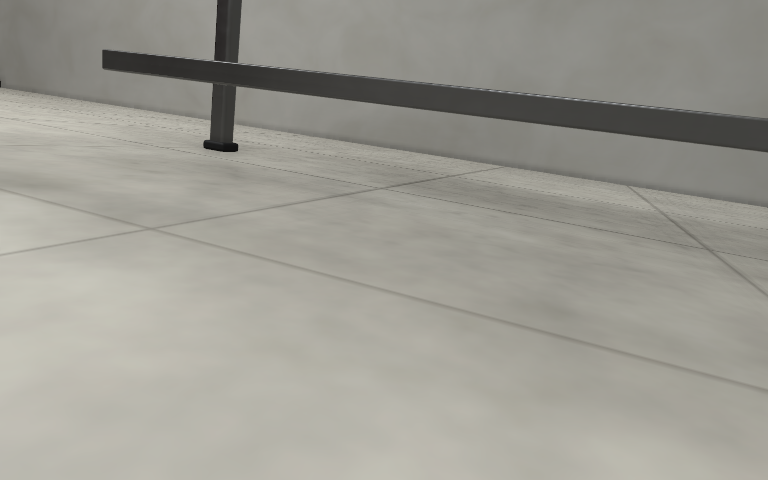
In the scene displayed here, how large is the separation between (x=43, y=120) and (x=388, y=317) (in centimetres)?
164.6

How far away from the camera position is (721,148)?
229.9 centimetres

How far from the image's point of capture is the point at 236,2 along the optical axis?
126.4 cm

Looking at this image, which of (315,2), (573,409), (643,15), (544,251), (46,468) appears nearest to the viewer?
(46,468)

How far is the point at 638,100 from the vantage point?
239.3 centimetres

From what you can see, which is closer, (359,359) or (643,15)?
(359,359)

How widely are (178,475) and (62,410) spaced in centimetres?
6.4

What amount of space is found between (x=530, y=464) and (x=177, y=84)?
12.205 ft

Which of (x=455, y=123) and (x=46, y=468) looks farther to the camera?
(x=455, y=123)

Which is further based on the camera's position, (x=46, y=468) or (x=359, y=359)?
(x=359, y=359)

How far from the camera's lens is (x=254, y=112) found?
3.21m

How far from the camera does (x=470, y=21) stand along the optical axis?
8.606ft

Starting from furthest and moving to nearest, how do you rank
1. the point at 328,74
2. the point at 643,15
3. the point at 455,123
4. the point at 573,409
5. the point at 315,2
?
the point at 315,2, the point at 455,123, the point at 643,15, the point at 328,74, the point at 573,409

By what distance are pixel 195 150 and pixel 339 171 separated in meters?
0.38

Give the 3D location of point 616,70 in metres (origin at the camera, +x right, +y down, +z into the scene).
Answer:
(1.135, -0.828, 2.407)

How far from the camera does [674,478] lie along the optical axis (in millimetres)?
210

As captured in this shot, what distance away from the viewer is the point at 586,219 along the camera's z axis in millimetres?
993

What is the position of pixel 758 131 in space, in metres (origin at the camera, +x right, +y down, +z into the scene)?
(0.460, -0.133, 0.605)

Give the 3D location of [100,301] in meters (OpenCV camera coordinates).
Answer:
(-0.175, 0.038, 0.304)

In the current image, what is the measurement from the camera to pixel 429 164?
1.98 m

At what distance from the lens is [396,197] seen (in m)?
0.93

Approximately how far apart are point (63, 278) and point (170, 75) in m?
0.71

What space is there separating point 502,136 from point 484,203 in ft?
5.78
